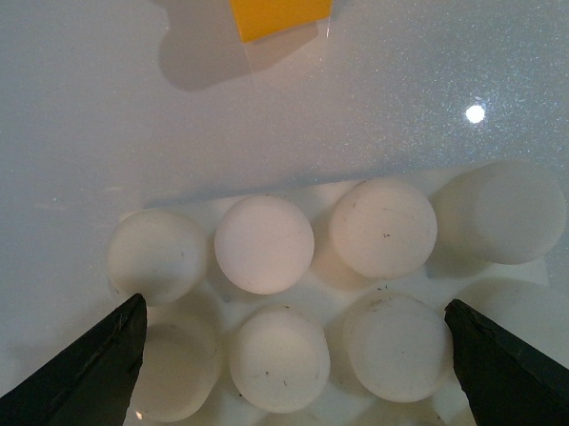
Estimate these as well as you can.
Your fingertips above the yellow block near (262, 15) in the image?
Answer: No.
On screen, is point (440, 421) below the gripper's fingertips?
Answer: Yes.
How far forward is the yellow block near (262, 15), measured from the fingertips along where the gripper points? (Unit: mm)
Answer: Still 59 millimetres.
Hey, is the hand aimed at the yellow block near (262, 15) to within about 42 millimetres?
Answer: No
